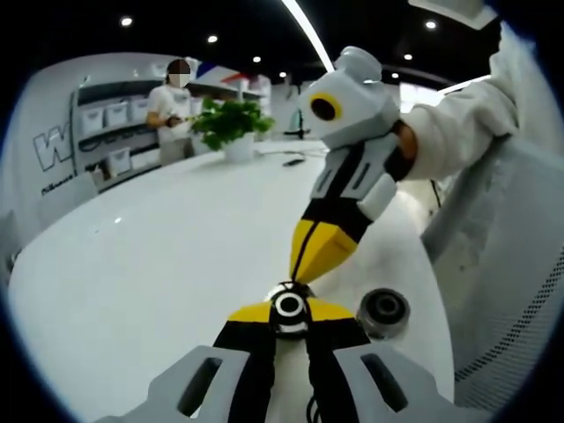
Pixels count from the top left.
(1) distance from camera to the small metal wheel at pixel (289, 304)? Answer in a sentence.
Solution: The distance between the lens and the small metal wheel at pixel (289, 304) is 4.9 inches.
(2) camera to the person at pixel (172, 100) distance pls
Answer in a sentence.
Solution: From the look of it, the person at pixel (172, 100) is 41.0 inches from the camera.
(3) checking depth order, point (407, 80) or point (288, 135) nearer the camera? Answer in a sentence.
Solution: Of point (407, 80) and point (288, 135), nearest the camera position is point (288, 135).
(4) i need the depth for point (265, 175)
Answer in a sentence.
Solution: Point (265, 175) lies at roughly 21.2 inches from the camera.
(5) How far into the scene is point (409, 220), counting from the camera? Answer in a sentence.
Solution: The camera is separated from point (409, 220) by 10.5 inches.
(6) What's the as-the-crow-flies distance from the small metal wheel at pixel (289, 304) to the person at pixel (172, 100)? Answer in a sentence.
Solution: Measured in 3D, the distance from the small metal wheel at pixel (289, 304) to the person at pixel (172, 100) is 63.3 inches.
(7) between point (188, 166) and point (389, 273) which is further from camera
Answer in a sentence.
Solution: Of point (188, 166) and point (389, 273), the more remote from the camera is point (188, 166).
